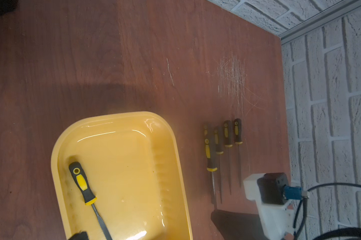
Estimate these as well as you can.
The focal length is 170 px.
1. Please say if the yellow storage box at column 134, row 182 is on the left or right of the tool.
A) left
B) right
A
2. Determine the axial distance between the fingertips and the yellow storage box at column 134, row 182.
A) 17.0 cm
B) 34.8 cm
A
